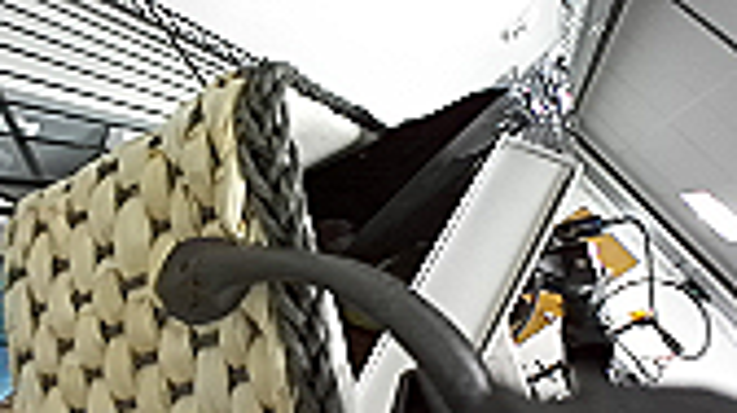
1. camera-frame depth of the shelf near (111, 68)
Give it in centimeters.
62.0
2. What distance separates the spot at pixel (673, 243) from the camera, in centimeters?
341.8
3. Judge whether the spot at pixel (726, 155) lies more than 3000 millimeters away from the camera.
no
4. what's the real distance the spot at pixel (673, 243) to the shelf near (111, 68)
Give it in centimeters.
421.1
